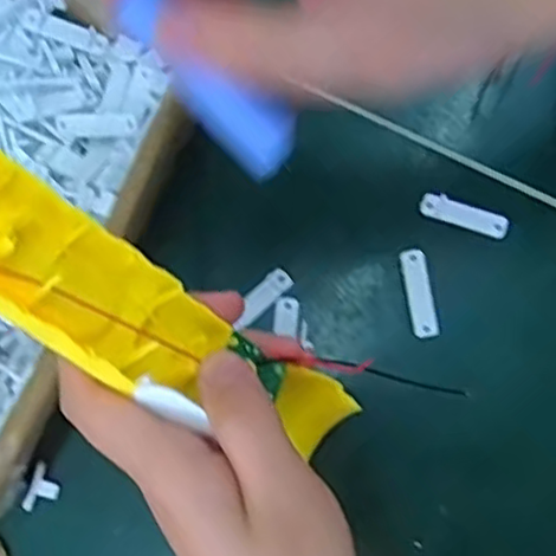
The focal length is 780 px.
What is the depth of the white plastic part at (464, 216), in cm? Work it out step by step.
Opposite edges: (421, 200), (508, 230)
True size ≈ 4.1 cm
Size in the image = √((508 − 421)² + (230 − 200)²) = 92 px
Depth = focal length × true size / size in the image = 780 × 4.1 / 92 = 34.8 cm
